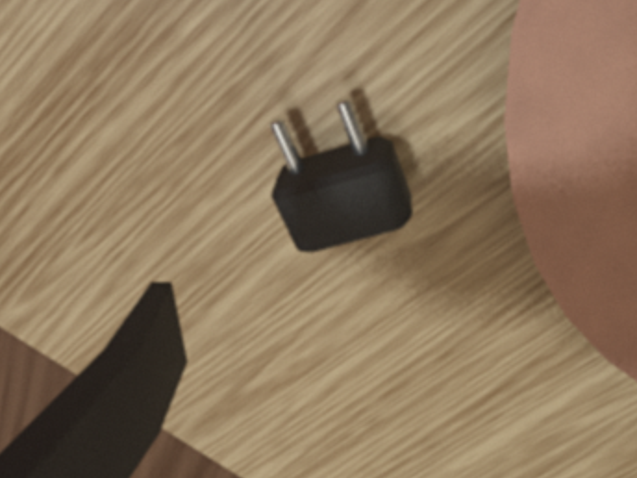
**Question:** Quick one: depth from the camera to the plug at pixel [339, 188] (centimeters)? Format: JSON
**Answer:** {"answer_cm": 16.9}

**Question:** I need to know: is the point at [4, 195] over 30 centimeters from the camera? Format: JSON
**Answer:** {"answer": false}

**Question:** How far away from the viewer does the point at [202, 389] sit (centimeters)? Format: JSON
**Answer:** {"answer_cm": 24.7}

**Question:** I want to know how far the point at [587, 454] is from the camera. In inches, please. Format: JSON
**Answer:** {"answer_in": 9.8}

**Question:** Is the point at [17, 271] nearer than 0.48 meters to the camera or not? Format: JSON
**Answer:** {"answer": true}

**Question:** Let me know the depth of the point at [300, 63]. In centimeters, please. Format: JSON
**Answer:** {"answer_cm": 17.1}

